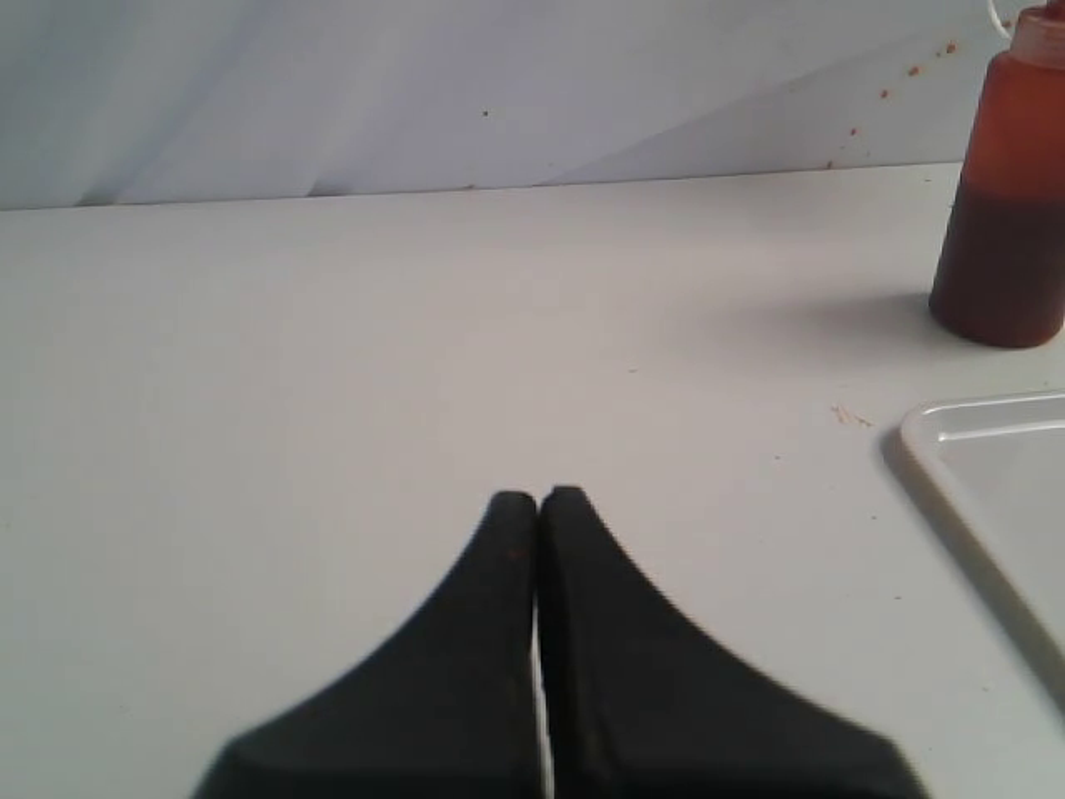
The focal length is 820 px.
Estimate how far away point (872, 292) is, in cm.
51.2
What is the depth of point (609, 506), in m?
0.365
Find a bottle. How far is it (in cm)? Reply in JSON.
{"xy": [1002, 218], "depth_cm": 43.2}
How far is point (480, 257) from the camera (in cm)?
57.5
